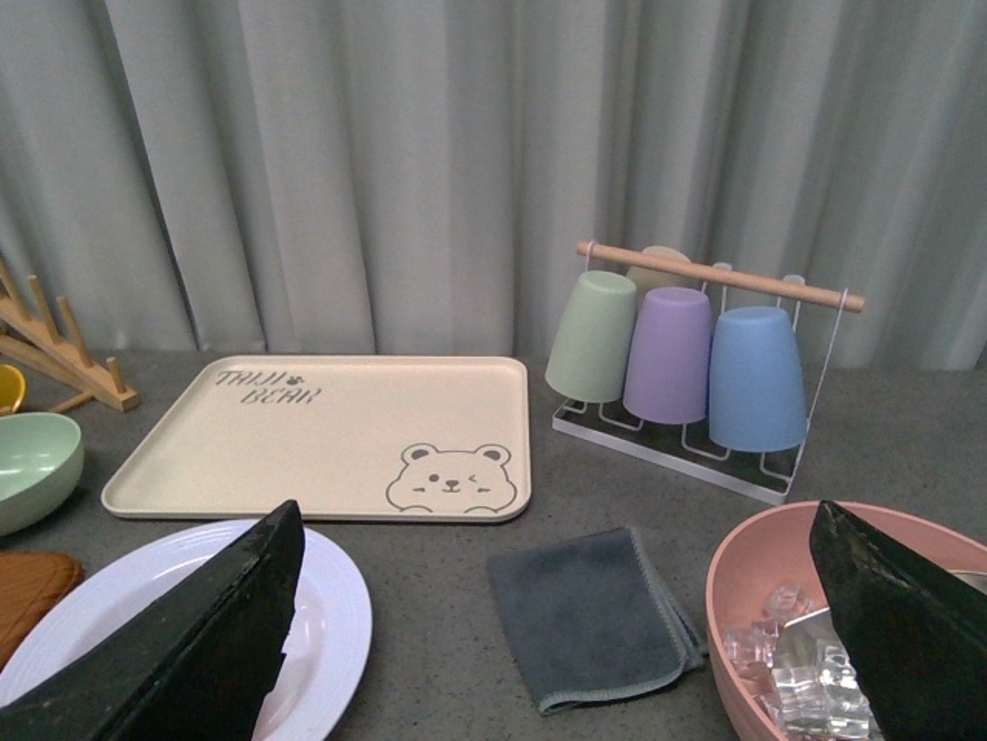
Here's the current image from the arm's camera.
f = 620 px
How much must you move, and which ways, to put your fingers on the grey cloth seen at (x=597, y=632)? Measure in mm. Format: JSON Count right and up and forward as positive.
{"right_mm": 62, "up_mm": -288, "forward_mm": 198}
